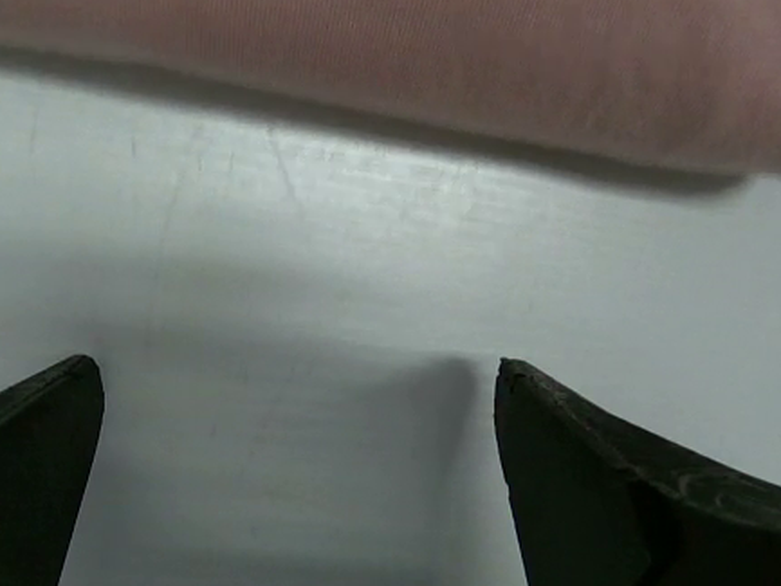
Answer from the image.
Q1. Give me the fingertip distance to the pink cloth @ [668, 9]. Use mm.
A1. ~98 millimeters

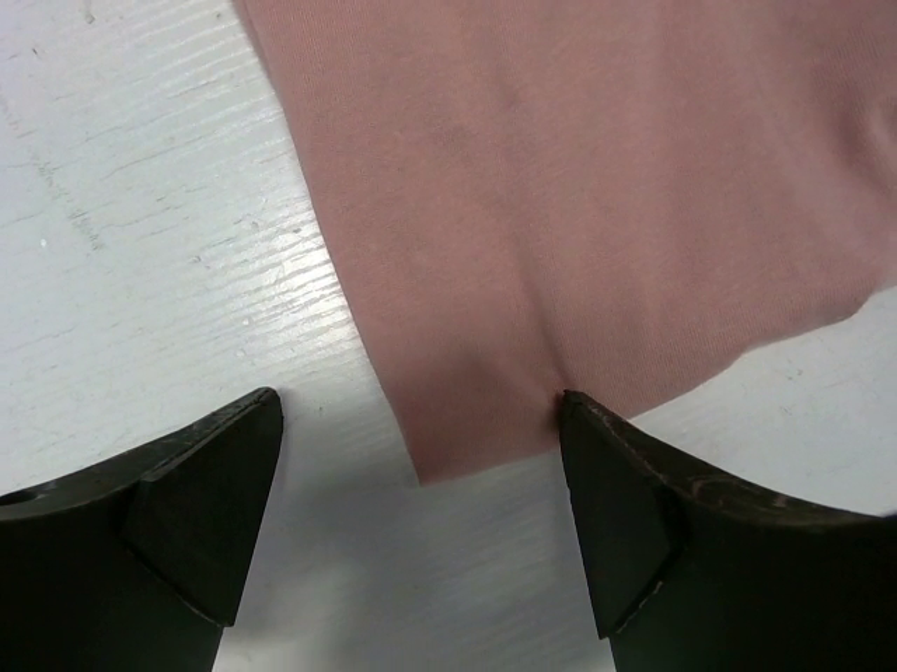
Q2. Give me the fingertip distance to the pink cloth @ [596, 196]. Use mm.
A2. ~78 millimeters

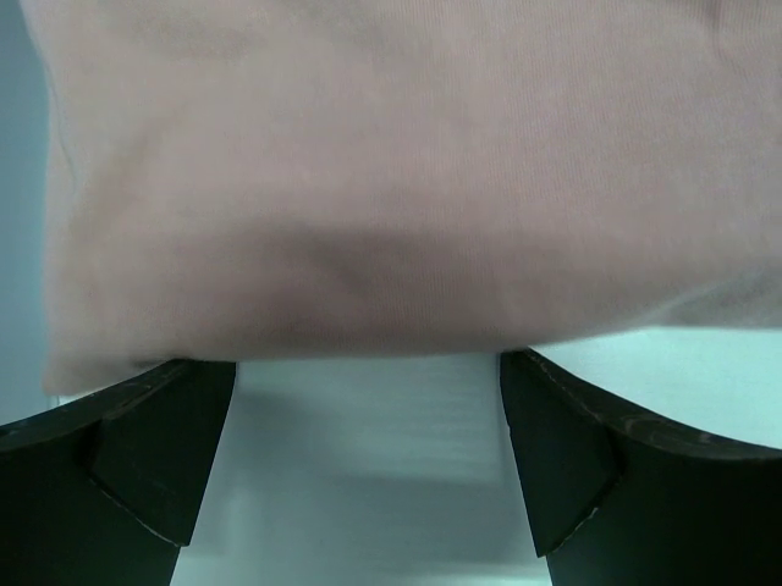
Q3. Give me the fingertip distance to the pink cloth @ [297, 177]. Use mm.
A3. ~56 millimeters

